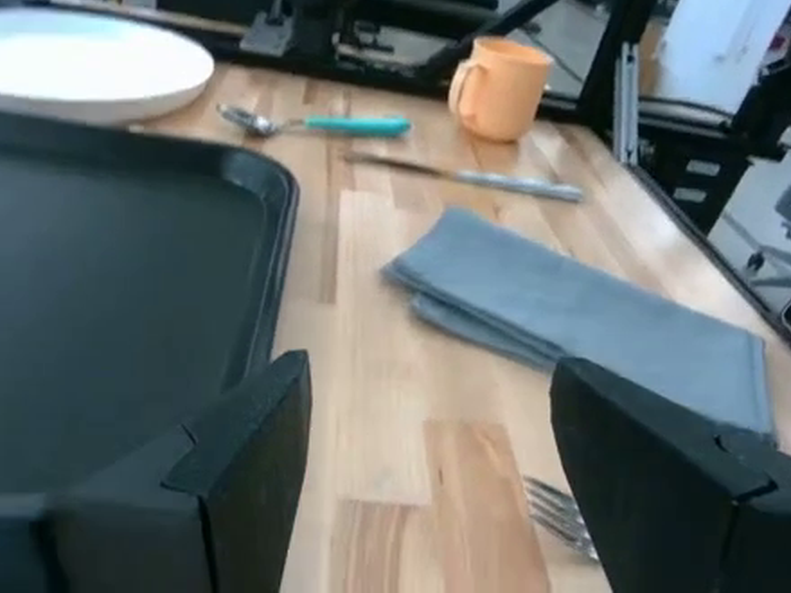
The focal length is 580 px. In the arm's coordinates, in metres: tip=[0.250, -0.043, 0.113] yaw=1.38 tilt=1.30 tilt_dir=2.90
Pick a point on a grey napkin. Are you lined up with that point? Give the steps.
Grey napkin: at (504, 293)
Where the gripper would land if it went straight down: below the picture
Offset right in the picture ≈ 0.074 m
Offset up in the picture ≈ 0.168 m
Picture right, in the arm's axes = (cos(yaw), sin(yaw)) = (cos(1.38), sin(1.38)) = (0.190, 0.982)
Picture up, in the arm's axes = (-sin(yaw), cos(yaw)) = (-0.982, 0.190)
Move = offset right × picture right + offset up × picture up = 0.074 × (0.190, 0.982) + 0.168 × (-0.982, 0.190) = (-0.151, 0.105) m
Goal = tip + move = (0.250, -0.043) + (-0.151, 0.105) = (0.099, 0.062) m
Length of the move = √((-0.151)² + 0.105²) = 0.184 m
Lined up (within 0.02 m)? 0.184 ≥ 0.02, so no
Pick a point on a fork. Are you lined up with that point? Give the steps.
Fork: at (556, 513)
Where the gripper would land if it went straight down: below the picture
Offset right in the picture ≈ 0.079 m
Offset up in the picture ≈ 0.050 m
Picture right, in the arm's axes = (cos(yaw), sin(yaw)) = (cos(1.38), sin(1.38)) = (0.190, 0.982)
Picture up, in the arm's axes = (-sin(yaw), cos(yaw)) = (-0.982, 0.190)
Move = offset right × picture right + offset up × picture up = 0.079 × (0.190, 0.982) + 0.050 × (-0.982, 0.190) = (-0.034, 0.087) m
Goal = tip + move = (0.250, -0.043) + (-0.034, 0.087) = (0.216, 0.044) m
Length of the move = √((-0.034)² + 0.087²) = 0.093 m
Lined up (within 0.02 m)? 0.093 ≥ 0.02, so no
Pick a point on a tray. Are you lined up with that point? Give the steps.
Tray: at (44, 263)
Where the gripper would land if it went straight down: below the picture
Offset right in the picture ≈ -0.153 m
Offset up in the picture ≈ 0.148 m
Picture right, in the arm's axes = (cos(yaw), sin(yaw)) = (cos(1.38), sin(1.38)) = (0.190, 0.982)
Picture up, in the arm's axes = (-sin(yaw), cos(yaw)) = (-0.982, 0.190)
Move = offset right × picture right + offset up × picture up = -0.153 × (0.190, 0.982) + 0.148 × (-0.982, 0.190) = (-0.174, -0.122) m
Goal = tip + move = (0.250, -0.043) + (-0.174, -0.122) = (0.076, -0.165) m
Length of the move = √((-0.174)² + (-0.122)²) = 0.213 m
Lined up (within 0.02 m)? 0.213 ≥ 0.02, so no
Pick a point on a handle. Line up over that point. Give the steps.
Handle: at (371, 126)
Where the gripper would land if it went straight down: below the picture
Offset right in the picture ≈ -0.003 m
Offset up in the picture ≈ 0.331 m
Picture right, in the arm's axes = (cos(yaw), sin(yaw)) = (cos(1.38), sin(1.38)) = (0.190, 0.982)
Picture up, in the arm's axes = (-sin(yaw), cos(yaw)) = (-0.982, 0.190)
Move = offset right × picture right + offset up × picture up = -0.003 × (0.190, 0.982) + 0.331 × (-0.982, 0.190) = (-0.326, 0.060) m
Goal = tip + move = (0.250, -0.043) + (-0.326, 0.060) = (-0.076, 0.017) m
Length of the move = √((-0.326)² + 0.060²) = 0.331 m
Lined up to begin with (within 0.02 m)? 0.331 ≥ 0.02, so no
